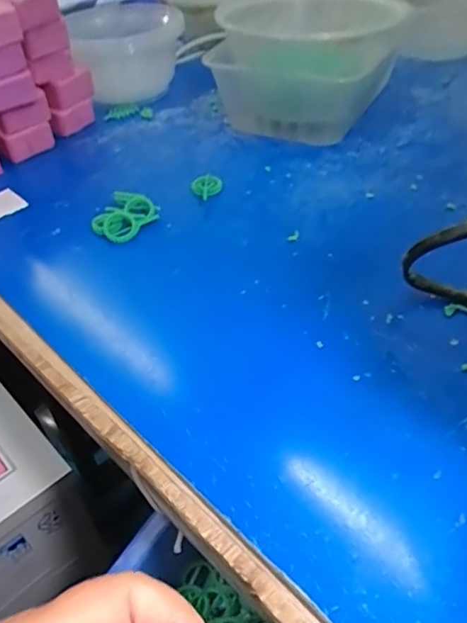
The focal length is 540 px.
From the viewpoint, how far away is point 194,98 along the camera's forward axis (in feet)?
1.909

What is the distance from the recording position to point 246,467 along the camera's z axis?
0.816ft

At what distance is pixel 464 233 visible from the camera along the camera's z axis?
0.924 ft

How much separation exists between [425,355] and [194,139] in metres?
0.322

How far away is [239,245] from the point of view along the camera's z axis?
0.385 metres

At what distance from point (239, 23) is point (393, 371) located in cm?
36.7

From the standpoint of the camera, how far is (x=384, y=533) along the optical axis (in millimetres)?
227

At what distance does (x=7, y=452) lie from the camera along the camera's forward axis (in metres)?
0.451

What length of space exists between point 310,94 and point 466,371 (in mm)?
271

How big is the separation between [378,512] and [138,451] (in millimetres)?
116

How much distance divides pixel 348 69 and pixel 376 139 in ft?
0.254

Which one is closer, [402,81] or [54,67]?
[54,67]

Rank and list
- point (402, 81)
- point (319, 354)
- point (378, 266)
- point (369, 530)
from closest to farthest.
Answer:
point (369, 530) → point (319, 354) → point (378, 266) → point (402, 81)

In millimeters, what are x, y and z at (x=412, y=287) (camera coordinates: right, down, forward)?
(111, -15, 338)

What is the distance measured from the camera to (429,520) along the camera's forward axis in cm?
23.1

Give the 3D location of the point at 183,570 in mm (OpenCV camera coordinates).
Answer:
(-31, 163, 333)

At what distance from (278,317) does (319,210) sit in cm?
12.4

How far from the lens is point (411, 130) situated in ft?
1.665

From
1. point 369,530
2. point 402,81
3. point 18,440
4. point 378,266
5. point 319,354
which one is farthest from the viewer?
point 402,81

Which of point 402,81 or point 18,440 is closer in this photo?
point 18,440

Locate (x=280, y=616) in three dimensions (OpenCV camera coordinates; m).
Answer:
(0.018, 0.120, 0.207)

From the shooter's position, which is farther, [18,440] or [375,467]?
[18,440]

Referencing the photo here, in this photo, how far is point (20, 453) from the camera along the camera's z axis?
0.444 meters
